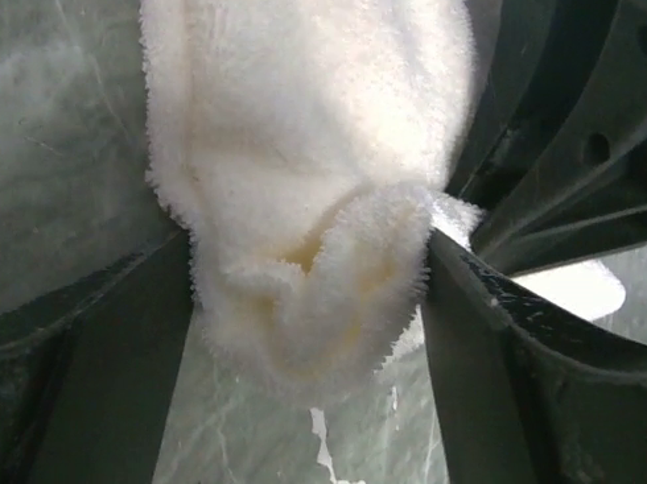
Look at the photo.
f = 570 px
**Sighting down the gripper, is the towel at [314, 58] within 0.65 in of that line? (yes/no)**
no

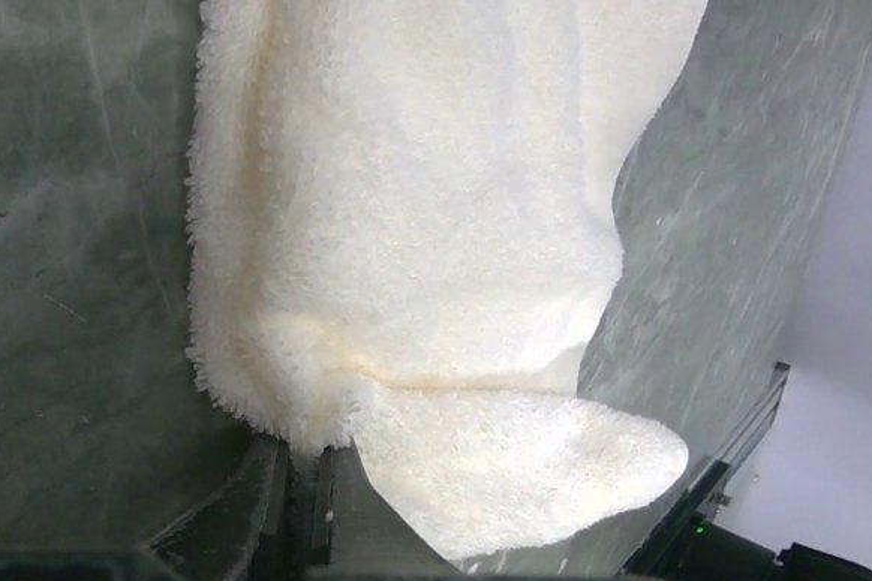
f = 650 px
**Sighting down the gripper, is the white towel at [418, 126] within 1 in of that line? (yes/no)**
no

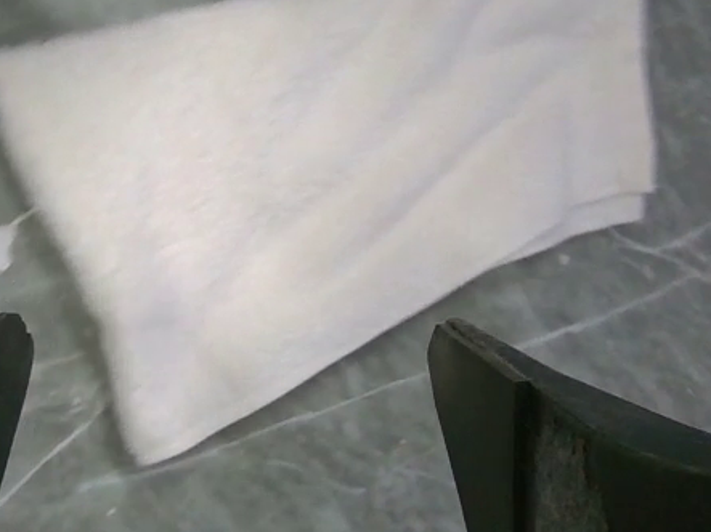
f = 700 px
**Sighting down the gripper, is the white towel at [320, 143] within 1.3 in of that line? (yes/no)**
no

